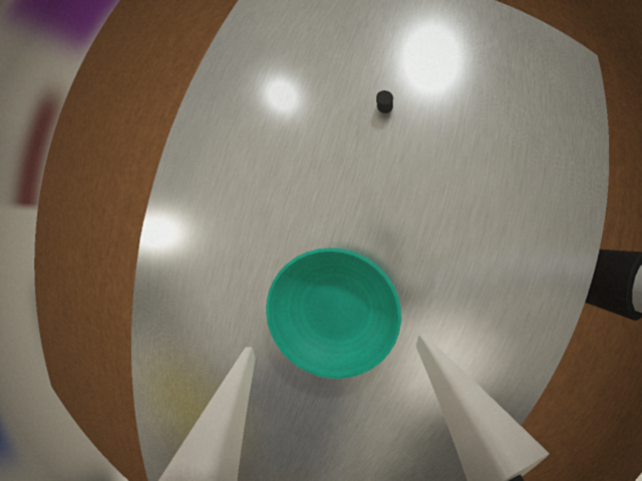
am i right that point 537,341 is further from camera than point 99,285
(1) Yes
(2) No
2
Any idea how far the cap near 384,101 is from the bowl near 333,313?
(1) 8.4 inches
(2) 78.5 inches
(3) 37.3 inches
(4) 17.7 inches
1
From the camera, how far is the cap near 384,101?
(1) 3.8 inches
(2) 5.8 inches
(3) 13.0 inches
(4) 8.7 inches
4
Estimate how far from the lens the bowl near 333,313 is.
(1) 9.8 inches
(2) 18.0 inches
1
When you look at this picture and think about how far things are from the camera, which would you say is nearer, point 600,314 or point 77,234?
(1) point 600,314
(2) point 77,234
1
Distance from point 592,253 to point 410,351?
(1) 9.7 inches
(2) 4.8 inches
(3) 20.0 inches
1
